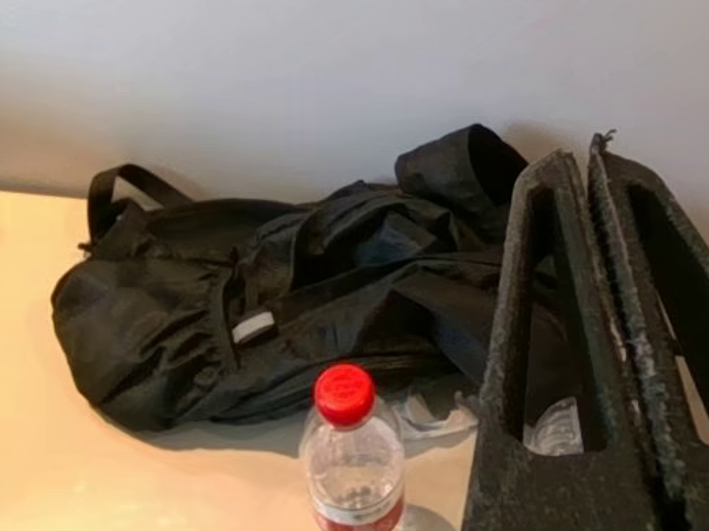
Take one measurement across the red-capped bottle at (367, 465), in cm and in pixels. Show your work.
True size: about 5.7 cm
Opposite edges: (308, 478), (404, 457)
Size in the image = sqrt((404 - 308)^2 + (478 - 457)^2) = 98 px
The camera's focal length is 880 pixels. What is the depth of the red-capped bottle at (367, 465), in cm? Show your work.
Distance from the camera = focal length * true size / size in the image = 880 * 5.7 / 98 = 51.2 cm
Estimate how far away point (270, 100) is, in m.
0.72
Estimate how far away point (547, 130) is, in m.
0.72
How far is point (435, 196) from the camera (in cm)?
67.7
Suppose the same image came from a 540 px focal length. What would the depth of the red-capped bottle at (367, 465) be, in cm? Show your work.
Distance from the camera = focal length * true size / size in the image = 540 * 5.7 / 98 = 31.4 cm
